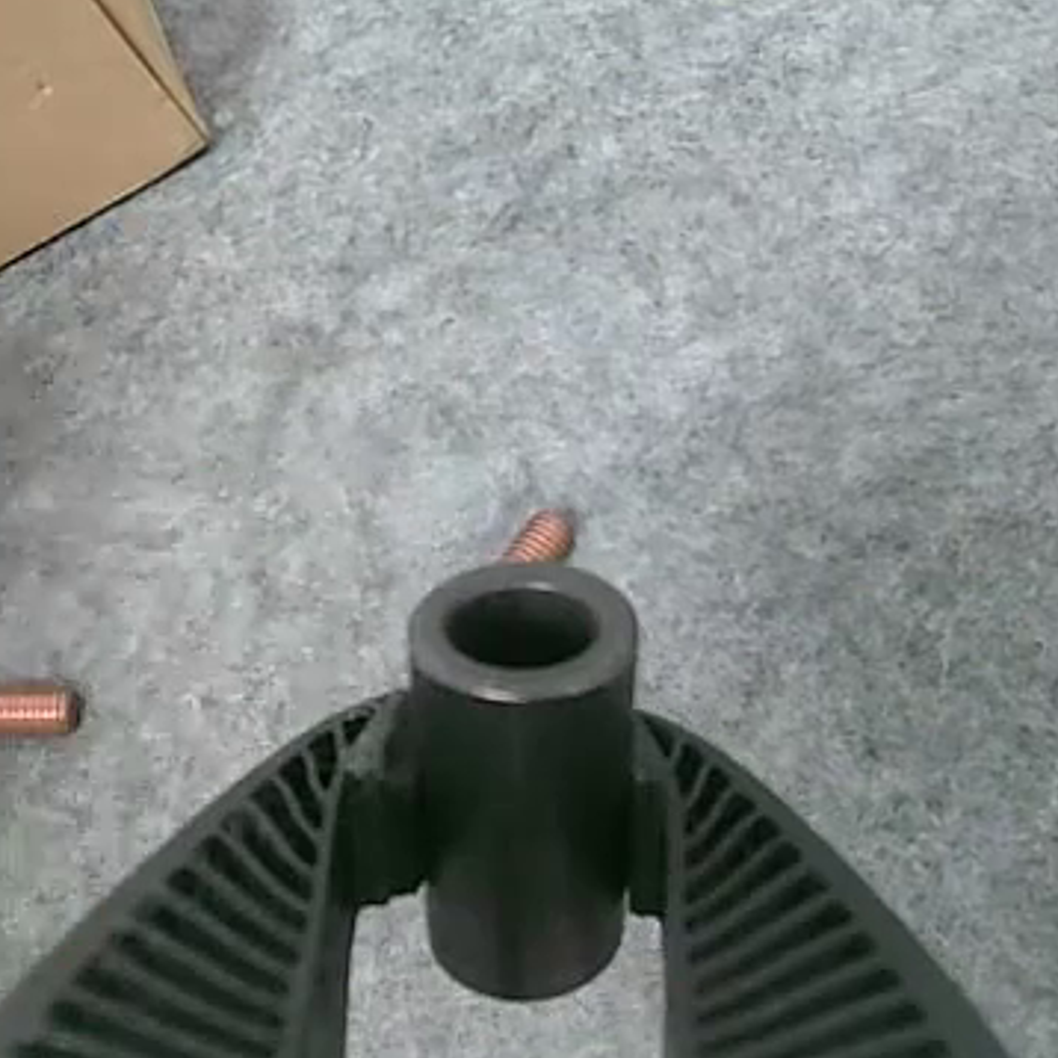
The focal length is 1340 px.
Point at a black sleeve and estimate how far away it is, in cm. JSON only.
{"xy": [521, 891], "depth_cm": 12.0}
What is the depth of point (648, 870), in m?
0.120
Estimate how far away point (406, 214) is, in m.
0.292
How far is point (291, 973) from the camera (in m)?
0.093
